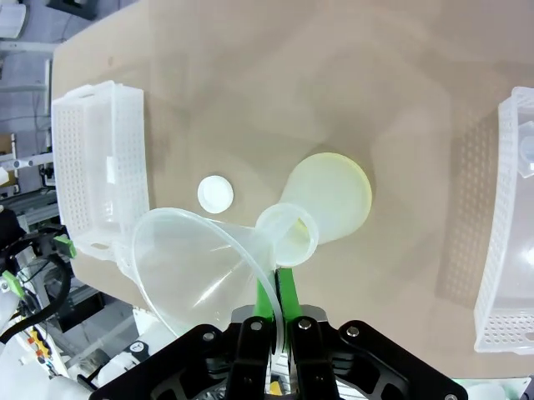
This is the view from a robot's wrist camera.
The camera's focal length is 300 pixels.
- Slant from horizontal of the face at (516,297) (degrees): 0°
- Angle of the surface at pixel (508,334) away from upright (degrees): 4°
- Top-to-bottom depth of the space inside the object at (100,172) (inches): 2.9 inches
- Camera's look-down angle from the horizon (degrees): 64°
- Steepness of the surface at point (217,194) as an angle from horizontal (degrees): 2°
